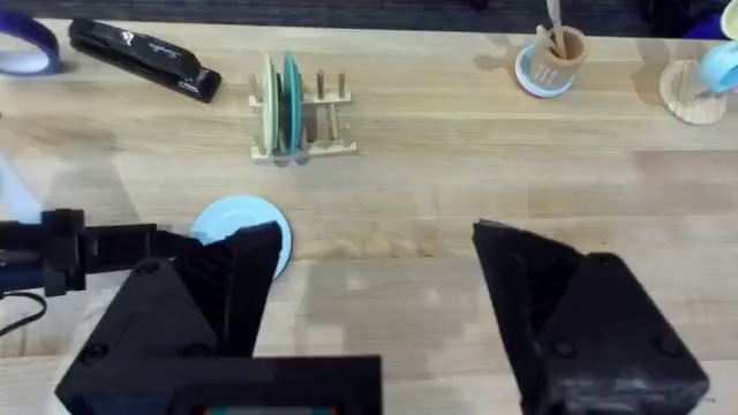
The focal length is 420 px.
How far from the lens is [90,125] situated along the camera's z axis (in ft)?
1.661

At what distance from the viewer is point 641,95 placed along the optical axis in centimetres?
60.0

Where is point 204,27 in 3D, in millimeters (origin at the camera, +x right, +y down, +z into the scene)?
(-223, -230, 555)

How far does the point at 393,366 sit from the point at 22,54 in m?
0.574

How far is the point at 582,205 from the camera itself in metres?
0.547

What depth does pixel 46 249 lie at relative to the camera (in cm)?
31.3

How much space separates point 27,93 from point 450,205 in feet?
1.744

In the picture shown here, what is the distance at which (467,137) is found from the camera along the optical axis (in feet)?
1.819

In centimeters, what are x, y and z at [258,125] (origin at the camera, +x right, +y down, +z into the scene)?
(-14.4, -9.6, 52.9)

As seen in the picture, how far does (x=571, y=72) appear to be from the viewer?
1.748 ft

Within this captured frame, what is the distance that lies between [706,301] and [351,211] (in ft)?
1.519

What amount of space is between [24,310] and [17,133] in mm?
208

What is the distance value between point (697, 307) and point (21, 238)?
2.343 ft

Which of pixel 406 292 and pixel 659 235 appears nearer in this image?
pixel 406 292

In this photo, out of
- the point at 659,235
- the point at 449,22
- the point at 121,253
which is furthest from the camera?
the point at 449,22

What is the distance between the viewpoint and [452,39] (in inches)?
23.26

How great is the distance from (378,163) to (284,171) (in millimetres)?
118

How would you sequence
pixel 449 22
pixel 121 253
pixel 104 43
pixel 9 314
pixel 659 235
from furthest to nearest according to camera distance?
pixel 449 22 > pixel 659 235 > pixel 104 43 > pixel 9 314 > pixel 121 253

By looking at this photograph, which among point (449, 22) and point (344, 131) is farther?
point (449, 22)

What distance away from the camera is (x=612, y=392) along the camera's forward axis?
0.333 feet

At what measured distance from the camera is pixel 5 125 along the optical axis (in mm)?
496

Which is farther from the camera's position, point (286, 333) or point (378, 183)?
point (378, 183)

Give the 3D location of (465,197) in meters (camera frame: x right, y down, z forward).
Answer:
(0.115, -0.005, 0.533)
